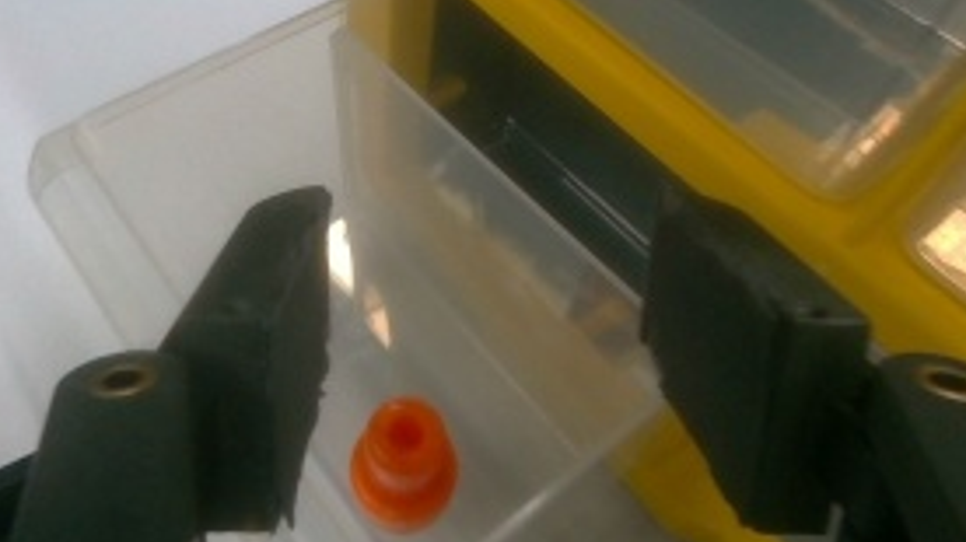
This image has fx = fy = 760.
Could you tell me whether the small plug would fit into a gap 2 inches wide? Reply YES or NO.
YES

